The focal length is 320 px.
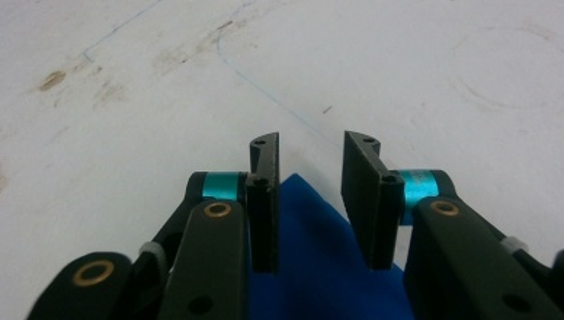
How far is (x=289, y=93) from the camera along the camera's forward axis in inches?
6.14

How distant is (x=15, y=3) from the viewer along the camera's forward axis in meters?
0.232

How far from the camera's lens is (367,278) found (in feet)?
0.352

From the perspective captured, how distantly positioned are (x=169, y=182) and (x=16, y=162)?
8.7 centimetres

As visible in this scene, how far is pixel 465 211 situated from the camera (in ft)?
0.230

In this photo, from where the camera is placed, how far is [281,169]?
0.136 m

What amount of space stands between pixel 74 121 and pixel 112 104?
22 millimetres

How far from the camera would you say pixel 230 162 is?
14.2 centimetres

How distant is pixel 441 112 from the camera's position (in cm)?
14.0

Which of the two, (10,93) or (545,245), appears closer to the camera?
(545,245)

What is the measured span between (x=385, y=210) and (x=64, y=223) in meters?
0.137

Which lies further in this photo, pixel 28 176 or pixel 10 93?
pixel 10 93

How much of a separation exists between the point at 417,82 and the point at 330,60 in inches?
1.73

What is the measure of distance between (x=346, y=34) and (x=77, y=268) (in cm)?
16.1

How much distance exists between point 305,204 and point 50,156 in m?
0.132

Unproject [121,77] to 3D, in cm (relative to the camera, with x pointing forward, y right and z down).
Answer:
(17.8, -9.1, -4.7)

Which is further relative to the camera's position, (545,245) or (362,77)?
(362,77)

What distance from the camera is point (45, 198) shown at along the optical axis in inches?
5.75

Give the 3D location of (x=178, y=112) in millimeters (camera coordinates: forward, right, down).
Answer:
(160, -53, -24)

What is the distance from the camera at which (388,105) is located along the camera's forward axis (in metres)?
0.145

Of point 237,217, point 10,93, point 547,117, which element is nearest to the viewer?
point 237,217

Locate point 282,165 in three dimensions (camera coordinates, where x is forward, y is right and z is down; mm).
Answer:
(137, 0, 2)

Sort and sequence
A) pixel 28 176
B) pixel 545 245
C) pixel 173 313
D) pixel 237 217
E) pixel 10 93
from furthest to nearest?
pixel 10 93 > pixel 28 176 > pixel 545 245 > pixel 237 217 > pixel 173 313
